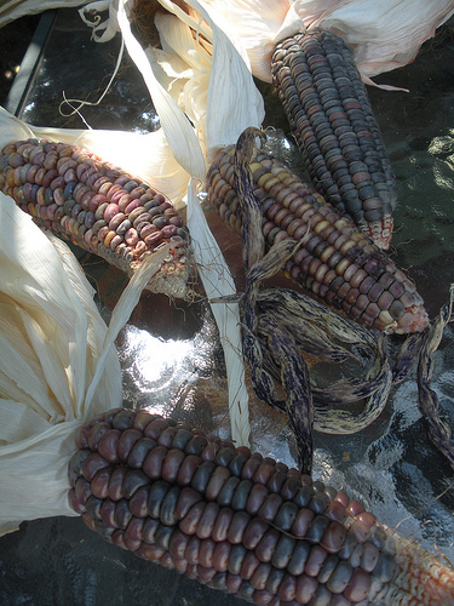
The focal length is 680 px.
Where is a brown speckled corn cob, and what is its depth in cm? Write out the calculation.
Location: (337, 129)
Edge pixels: (298, 34), (385, 247)
Size in pixels = √((385 - 298)² + (247 - 34)²) = 230 px
True size ≈ 11.5 cm
Depth = focal length · true size / size in pixels = 680 · 11.5 / 230 = 34.0 cm
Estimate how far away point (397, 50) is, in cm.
38.0
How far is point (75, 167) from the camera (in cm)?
33.3
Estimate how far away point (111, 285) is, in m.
0.35
